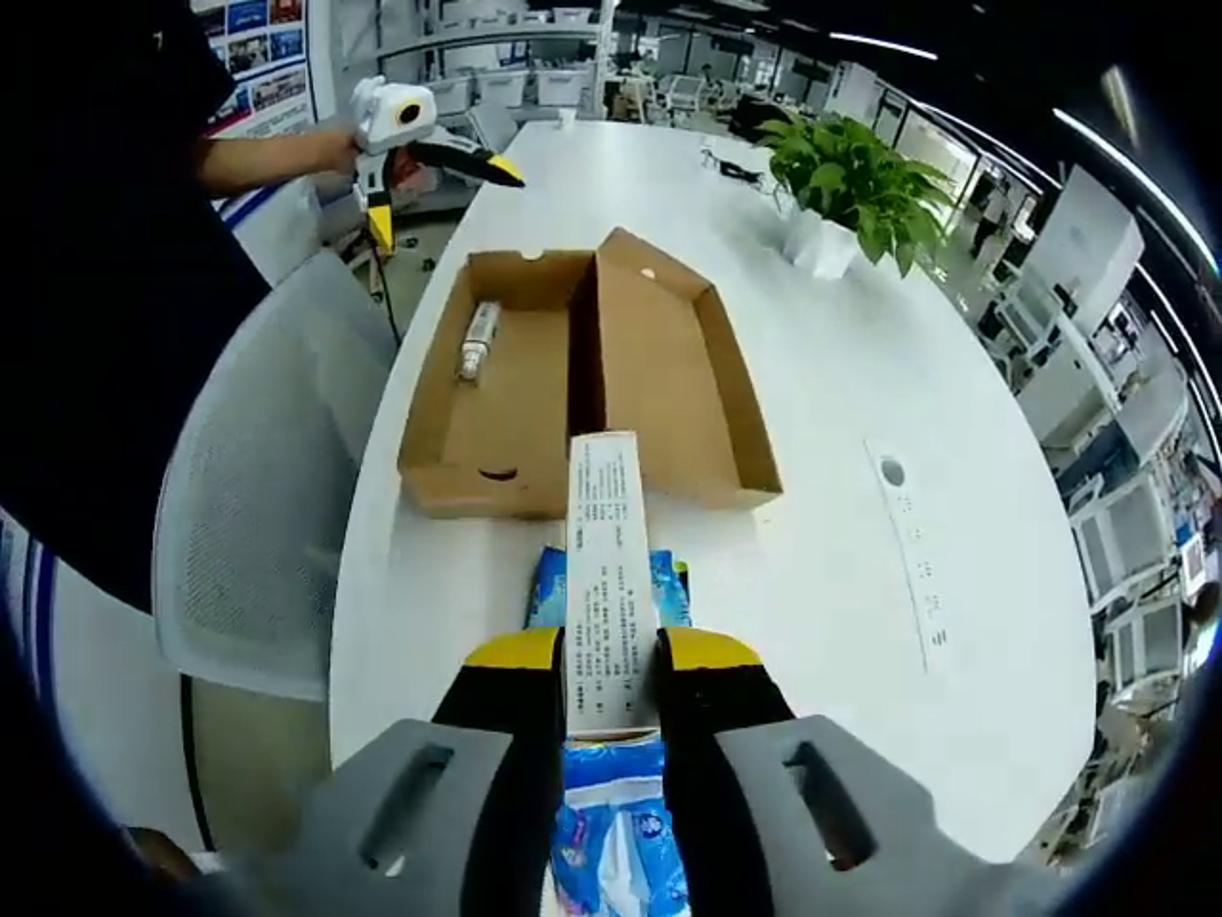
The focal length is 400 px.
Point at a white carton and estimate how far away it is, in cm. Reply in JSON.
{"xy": [608, 616], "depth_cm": 11.7}
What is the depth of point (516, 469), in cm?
27.9
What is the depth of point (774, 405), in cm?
44.5
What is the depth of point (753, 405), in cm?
37.8
